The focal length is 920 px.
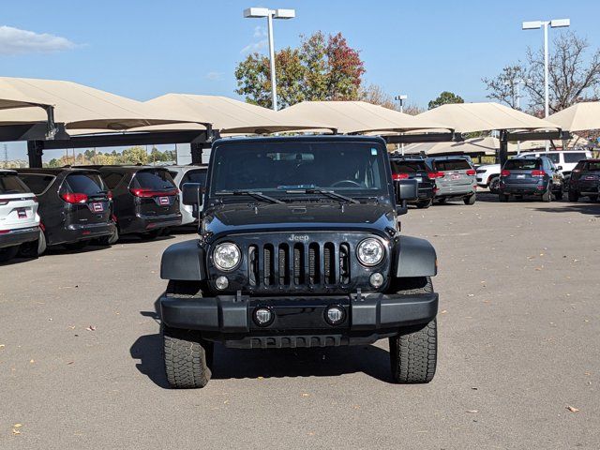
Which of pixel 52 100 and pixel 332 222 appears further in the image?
pixel 52 100

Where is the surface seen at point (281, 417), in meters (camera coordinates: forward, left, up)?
(5.80, 0.11, -1.21)

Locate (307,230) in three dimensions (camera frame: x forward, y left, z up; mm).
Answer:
(6121, -53, -34)

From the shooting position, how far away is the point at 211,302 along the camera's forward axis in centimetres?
599

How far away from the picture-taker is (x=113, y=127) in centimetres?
2845

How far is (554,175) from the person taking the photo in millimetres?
32281

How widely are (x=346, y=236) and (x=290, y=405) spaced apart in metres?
1.18

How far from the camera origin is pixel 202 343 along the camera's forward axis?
6492 mm

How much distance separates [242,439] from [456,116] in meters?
35.9

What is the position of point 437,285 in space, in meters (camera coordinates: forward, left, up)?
(11.72, -1.74, -0.77)

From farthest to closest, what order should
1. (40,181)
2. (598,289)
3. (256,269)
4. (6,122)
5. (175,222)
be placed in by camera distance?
(6,122)
(175,222)
(40,181)
(598,289)
(256,269)

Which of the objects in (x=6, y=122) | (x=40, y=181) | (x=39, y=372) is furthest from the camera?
(x=6, y=122)

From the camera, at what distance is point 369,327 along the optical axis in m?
5.94

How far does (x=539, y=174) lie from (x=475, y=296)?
846 inches

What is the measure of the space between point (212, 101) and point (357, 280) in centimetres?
2636

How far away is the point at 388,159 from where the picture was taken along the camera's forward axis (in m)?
7.71

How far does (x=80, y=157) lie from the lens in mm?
41344

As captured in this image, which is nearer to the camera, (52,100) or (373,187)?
(373,187)

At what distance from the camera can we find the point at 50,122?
21.1 metres

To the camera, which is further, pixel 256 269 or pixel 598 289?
pixel 598 289

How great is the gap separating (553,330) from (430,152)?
51.1m

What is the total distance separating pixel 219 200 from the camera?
736 cm

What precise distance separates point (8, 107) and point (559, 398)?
53.9 feet
